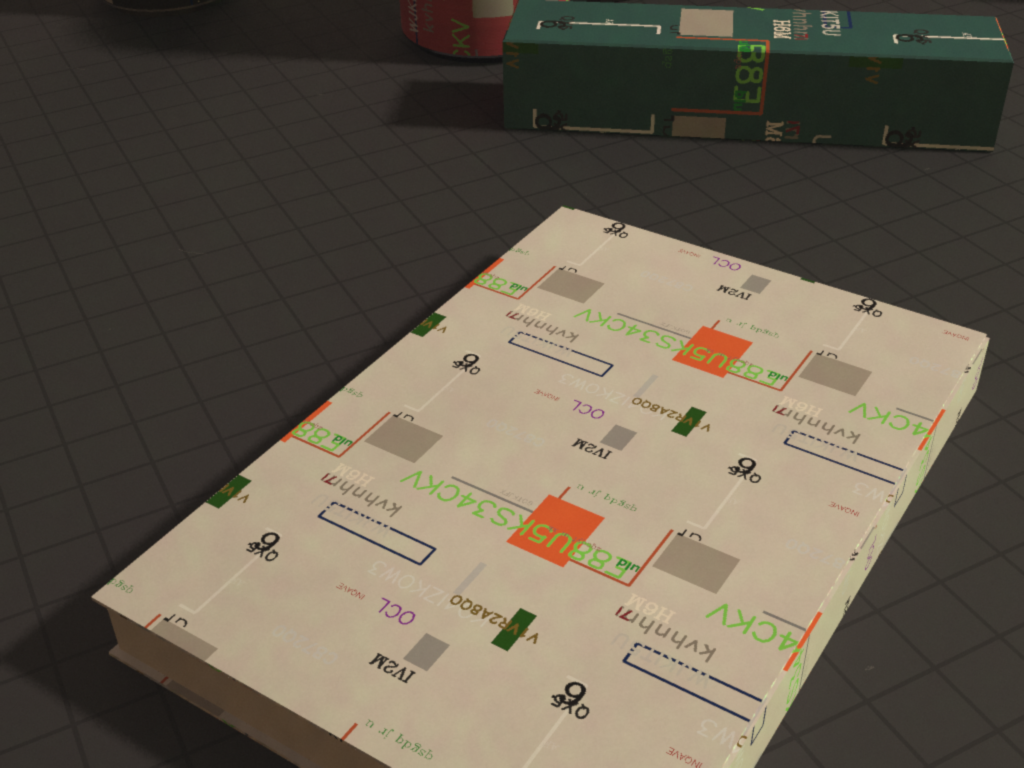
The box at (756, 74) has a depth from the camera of 47.0 centimetres.
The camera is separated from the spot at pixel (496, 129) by 49.9 centimetres.
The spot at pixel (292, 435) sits 32.5 centimetres from the camera.
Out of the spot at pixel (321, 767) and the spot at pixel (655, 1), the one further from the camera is the spot at pixel (655, 1).
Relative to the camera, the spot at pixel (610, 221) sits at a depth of 40.5 centimetres.
